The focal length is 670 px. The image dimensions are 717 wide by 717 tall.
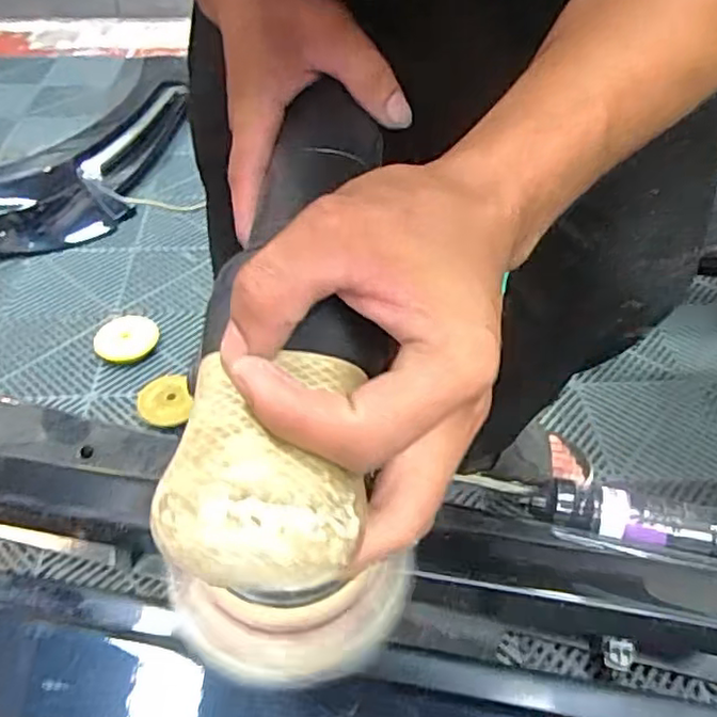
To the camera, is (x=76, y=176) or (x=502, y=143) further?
(x=76, y=176)

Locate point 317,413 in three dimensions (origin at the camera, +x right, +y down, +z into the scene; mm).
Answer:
(-12, 15, 189)

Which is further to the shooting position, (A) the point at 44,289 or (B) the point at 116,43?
(B) the point at 116,43

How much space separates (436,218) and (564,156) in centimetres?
6.8

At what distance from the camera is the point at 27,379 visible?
1078 millimetres

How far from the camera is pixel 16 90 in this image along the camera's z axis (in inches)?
69.93

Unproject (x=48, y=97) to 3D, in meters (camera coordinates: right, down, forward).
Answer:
(-0.840, -0.707, 1.818)

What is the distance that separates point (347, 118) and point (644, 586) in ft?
2.250

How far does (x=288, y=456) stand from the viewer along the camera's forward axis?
19.9 cm

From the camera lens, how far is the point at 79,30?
6.690 ft

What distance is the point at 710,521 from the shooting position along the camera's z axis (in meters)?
0.842

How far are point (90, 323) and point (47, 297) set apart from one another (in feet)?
0.383

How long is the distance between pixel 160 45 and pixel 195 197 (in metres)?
0.996

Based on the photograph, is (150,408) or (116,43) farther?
(116,43)

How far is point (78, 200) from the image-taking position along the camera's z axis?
4.457 feet

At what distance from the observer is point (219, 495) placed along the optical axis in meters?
0.188

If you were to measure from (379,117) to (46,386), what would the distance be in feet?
2.912

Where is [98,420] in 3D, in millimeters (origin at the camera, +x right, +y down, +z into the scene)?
(-395, 95, 1019)

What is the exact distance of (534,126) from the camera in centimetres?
24.5

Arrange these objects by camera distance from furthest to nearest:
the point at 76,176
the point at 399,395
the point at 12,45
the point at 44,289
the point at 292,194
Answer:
the point at 12,45, the point at 76,176, the point at 44,289, the point at 292,194, the point at 399,395

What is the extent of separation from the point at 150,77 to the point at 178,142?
312mm

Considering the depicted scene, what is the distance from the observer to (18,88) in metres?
1.784

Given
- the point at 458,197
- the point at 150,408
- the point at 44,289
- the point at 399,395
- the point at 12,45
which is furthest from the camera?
the point at 12,45
